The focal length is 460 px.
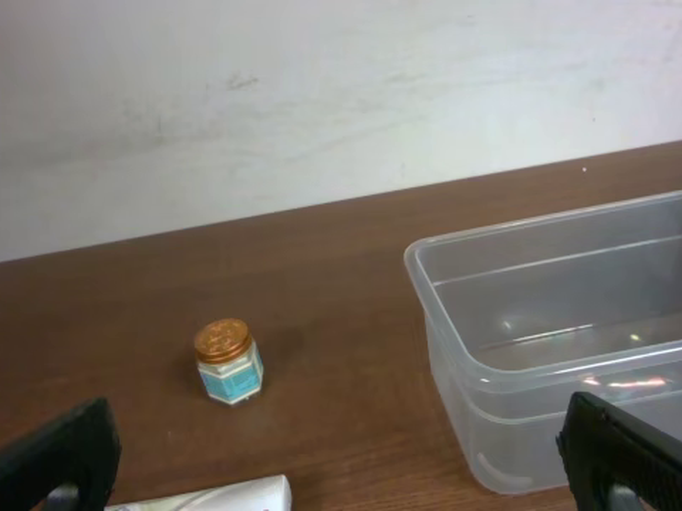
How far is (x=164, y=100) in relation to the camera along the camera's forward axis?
54.1cm

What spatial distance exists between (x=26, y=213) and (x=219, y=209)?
0.24m

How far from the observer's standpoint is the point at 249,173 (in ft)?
1.95

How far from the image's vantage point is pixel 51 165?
56.0 centimetres

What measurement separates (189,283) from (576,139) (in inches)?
20.98

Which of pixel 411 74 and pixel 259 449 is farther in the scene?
pixel 411 74

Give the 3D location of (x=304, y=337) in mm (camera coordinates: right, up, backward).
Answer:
(-30, -69, -389)

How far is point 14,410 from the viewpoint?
1.187 ft

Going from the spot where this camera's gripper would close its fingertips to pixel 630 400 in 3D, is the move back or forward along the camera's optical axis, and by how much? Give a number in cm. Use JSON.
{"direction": "forward", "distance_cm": 11.0}

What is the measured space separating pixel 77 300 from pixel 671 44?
0.78m

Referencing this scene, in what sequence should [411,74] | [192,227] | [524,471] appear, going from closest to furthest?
[524,471]
[411,74]
[192,227]

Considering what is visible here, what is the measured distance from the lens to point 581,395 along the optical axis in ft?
0.30

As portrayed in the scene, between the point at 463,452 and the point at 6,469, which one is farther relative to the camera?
the point at 463,452

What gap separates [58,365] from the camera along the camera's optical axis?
403 mm

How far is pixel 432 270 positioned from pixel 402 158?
334 mm

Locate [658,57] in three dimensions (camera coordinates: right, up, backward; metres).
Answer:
(0.408, 0.255, -0.584)

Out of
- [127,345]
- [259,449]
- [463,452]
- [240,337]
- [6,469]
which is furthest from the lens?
[127,345]

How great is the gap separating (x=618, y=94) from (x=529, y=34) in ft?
0.51

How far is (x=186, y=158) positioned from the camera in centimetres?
57.6

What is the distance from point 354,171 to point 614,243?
1.168ft

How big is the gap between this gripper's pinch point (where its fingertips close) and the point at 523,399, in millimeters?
134

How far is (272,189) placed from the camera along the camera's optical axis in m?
0.61

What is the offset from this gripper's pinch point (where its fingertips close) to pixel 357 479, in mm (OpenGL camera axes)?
(10, -98, -175)

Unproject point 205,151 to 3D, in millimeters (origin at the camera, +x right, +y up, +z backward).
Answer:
(-169, 130, -574)

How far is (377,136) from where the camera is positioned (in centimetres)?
59.2

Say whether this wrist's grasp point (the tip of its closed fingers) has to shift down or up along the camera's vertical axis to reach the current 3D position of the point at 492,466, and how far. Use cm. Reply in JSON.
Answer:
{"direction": "down", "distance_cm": 7.6}

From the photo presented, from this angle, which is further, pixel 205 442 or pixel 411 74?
pixel 411 74
